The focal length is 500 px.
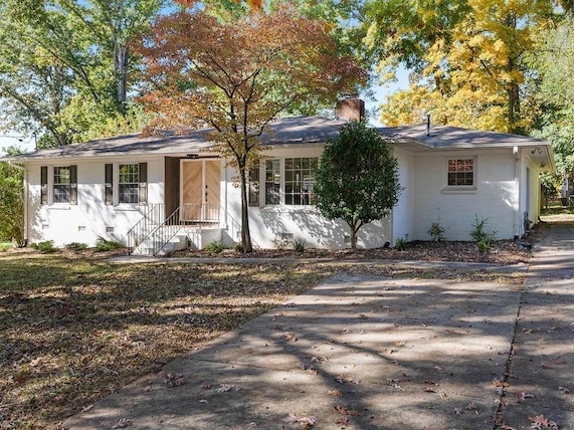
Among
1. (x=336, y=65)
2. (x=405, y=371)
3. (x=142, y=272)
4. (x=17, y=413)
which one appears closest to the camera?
(x=17, y=413)

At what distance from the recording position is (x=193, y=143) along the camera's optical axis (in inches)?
569

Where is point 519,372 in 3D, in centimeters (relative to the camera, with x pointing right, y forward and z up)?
(191, 406, -129)

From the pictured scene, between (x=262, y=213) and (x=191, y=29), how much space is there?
5.20 m

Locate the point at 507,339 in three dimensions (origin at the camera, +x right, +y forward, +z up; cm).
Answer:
(222, 498, -125)

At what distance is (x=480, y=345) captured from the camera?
189 inches

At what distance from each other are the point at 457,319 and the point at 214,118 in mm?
8154

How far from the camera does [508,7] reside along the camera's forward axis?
68.2 ft

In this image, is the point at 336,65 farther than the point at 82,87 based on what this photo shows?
No

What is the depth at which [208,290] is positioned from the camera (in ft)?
26.1

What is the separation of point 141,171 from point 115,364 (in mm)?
11402

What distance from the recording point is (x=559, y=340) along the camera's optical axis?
4921 mm

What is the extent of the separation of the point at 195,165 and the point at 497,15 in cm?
1467

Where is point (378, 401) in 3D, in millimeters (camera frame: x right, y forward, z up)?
(652, 3527, -1329)

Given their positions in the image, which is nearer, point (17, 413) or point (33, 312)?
point (17, 413)

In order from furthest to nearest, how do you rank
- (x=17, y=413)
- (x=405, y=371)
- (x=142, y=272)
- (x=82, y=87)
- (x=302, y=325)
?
(x=82, y=87)
(x=142, y=272)
(x=302, y=325)
(x=405, y=371)
(x=17, y=413)

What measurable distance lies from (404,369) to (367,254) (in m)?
7.56

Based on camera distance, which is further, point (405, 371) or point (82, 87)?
point (82, 87)

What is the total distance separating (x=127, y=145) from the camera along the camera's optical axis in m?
15.8

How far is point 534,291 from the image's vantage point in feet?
23.8

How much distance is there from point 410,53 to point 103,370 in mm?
23683

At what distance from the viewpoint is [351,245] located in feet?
41.2

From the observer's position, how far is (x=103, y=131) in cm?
2574
